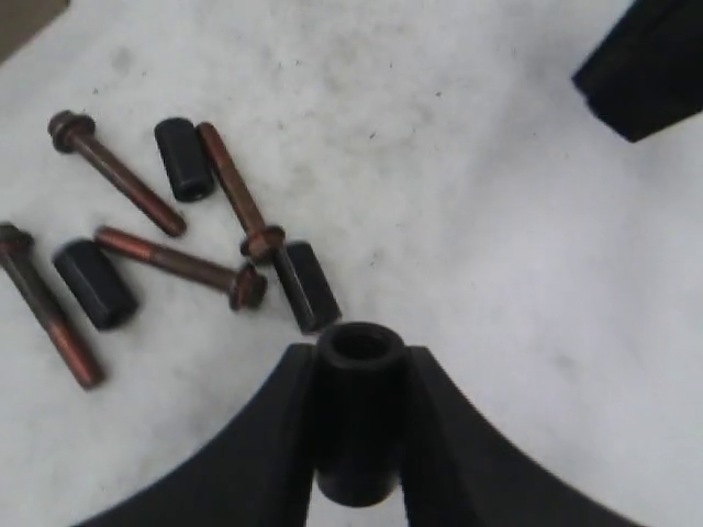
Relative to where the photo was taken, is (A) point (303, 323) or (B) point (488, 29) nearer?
(A) point (303, 323)

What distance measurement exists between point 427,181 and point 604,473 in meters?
0.14

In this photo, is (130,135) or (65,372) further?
(130,135)

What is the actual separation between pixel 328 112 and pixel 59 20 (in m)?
0.14

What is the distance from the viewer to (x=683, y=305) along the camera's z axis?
0.24 metres

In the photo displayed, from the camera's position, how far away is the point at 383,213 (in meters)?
0.25

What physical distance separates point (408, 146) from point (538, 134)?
0.214 ft

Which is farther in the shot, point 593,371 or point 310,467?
point 593,371

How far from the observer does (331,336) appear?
0.11 meters

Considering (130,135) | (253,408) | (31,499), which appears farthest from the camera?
(130,135)

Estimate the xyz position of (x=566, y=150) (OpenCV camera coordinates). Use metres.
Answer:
(0.104, -0.043, 0.265)

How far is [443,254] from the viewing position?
0.24m

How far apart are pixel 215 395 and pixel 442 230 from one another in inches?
4.69

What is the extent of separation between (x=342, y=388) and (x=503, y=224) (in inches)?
6.54

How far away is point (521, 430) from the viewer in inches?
8.43

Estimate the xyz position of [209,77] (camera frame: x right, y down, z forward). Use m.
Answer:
(-0.070, -0.079, 0.266)

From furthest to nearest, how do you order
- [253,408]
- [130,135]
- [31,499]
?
1. [130,135]
2. [31,499]
3. [253,408]

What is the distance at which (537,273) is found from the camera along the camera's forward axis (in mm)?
240

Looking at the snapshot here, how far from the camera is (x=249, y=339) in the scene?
0.729ft

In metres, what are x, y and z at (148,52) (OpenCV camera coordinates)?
(-0.100, -0.092, 0.268)

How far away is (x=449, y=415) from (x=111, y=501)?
16.6cm

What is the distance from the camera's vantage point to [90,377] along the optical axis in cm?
20.7

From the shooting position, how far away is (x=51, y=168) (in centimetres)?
24.4
